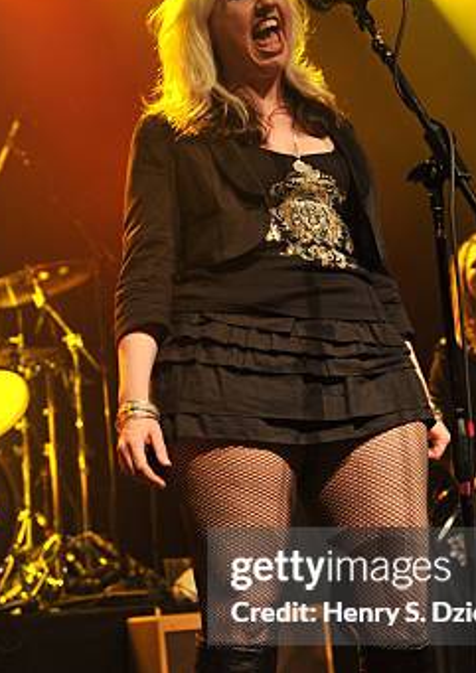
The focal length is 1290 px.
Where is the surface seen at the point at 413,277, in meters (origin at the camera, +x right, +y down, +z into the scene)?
(0.90, -0.30, 6.59)

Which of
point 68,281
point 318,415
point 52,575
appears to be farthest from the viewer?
point 68,281

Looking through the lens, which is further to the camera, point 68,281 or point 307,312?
point 68,281

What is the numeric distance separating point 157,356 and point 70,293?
508 centimetres

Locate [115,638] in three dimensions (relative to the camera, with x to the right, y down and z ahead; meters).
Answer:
(-0.41, 1.01, 4.29)

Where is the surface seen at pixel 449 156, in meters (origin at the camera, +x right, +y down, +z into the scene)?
(0.39, -0.33, 2.38)

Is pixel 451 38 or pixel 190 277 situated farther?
pixel 451 38

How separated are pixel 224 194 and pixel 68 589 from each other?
3.50 metres

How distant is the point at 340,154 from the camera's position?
219 centimetres

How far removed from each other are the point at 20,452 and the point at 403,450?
4439 millimetres

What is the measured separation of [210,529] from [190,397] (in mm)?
200

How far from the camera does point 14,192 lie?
7021 millimetres

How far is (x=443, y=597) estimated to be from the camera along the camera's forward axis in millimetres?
4740

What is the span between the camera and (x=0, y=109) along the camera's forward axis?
6914 millimetres

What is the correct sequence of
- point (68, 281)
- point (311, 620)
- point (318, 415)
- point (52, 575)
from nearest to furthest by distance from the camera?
point (318, 415), point (311, 620), point (52, 575), point (68, 281)

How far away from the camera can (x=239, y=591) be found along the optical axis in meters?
1.89

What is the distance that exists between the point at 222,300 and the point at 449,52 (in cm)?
466

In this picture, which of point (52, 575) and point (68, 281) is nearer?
point (52, 575)

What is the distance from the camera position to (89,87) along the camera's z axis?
6.76 meters

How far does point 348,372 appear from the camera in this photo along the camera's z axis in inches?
77.7

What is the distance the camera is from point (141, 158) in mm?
2114

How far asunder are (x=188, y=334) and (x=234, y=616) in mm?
430

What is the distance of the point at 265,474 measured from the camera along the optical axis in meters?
1.93
